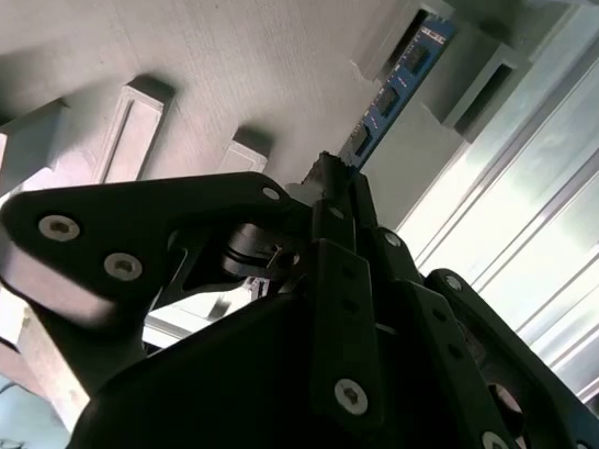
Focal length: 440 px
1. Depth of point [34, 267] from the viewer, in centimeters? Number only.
7.0
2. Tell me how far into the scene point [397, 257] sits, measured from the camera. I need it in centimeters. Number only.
12.2
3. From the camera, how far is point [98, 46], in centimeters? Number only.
17.5
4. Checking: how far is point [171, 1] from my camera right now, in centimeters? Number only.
16.6
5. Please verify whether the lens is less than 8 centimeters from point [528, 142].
nope
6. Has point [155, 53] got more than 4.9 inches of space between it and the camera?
yep
